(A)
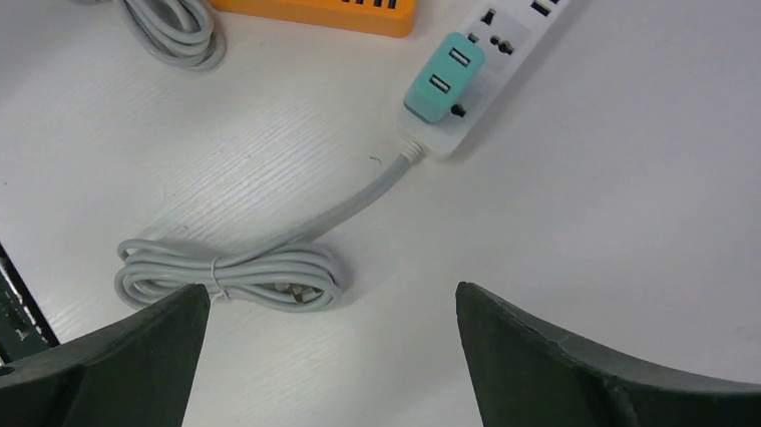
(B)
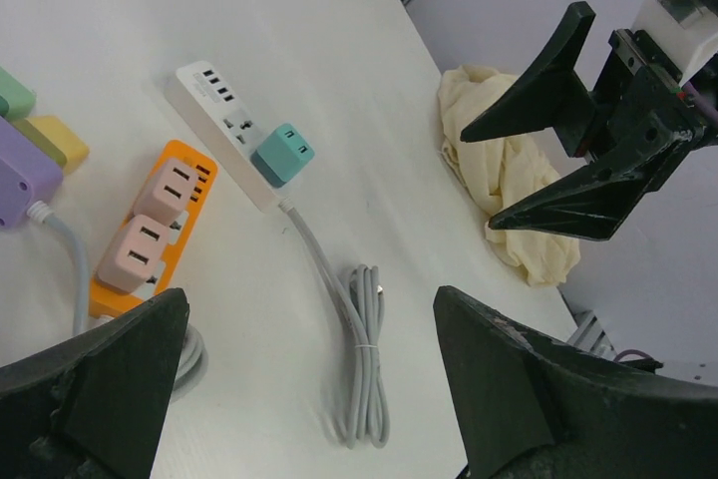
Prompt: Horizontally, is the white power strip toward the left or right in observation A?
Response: right

